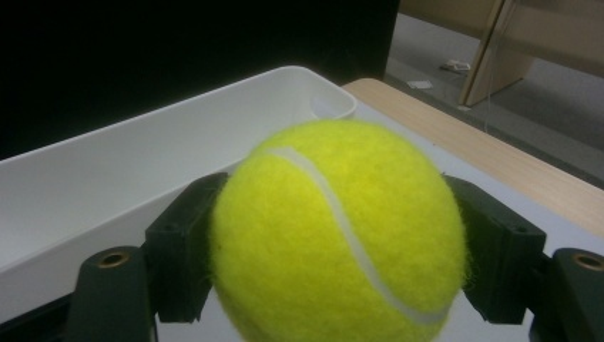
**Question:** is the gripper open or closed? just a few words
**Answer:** partly open, around a ball

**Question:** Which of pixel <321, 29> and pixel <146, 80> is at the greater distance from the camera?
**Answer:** Pixel <321, 29>

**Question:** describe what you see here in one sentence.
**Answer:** a fuzzy yellow-green tennis ball sits between two dark gripper fingers, with a white bin behind it on a table with a wooden edge.

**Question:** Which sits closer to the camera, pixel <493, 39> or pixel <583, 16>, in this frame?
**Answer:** Pixel <583, 16>

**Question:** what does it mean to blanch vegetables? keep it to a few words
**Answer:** boil briefly, then chill in ice water

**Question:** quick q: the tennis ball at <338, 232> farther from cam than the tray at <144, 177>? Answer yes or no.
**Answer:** No

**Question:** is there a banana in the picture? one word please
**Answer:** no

